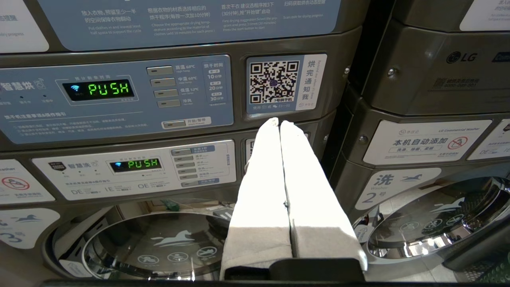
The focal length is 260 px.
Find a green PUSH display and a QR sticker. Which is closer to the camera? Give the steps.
Green PUSH display: pixel (108, 88), depth ≈ 30.1 cm
QR sticker: pixel (275, 81), depth ≈ 33.7 cm
Comparison: 30.1 < 33.7
Answer: green PUSH display
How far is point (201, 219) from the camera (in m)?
0.597
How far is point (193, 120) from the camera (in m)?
0.352
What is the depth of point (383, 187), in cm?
56.4
